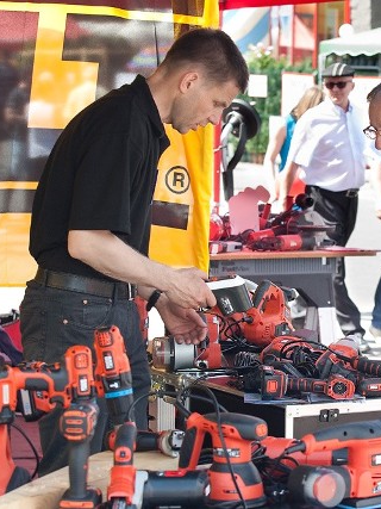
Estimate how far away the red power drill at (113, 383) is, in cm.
315.6
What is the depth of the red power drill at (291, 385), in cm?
407.0
